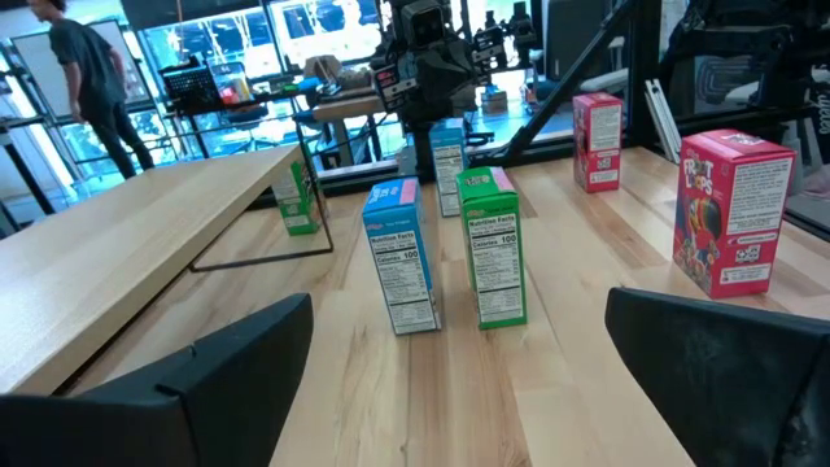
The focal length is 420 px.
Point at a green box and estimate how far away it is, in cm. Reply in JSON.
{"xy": [488, 199], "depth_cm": 32.5}
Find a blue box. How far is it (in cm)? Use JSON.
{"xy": [393, 209], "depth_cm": 33.8}
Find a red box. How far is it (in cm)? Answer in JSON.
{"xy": [735, 167], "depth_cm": 31.0}
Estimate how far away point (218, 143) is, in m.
3.643
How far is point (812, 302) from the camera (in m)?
0.344
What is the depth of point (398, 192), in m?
0.367
